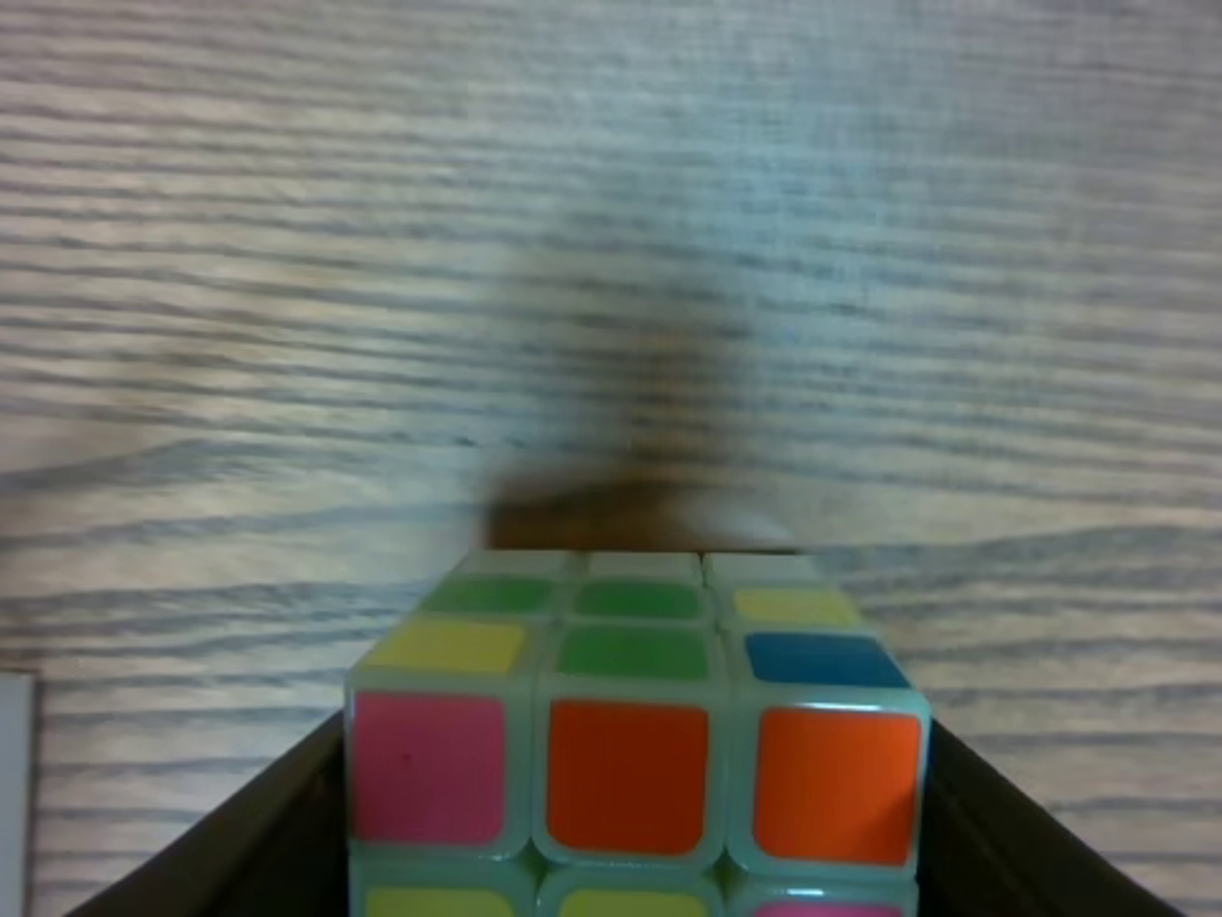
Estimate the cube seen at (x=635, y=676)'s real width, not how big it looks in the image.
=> About 0.7 in
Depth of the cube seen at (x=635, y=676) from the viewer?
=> About 3.1 in
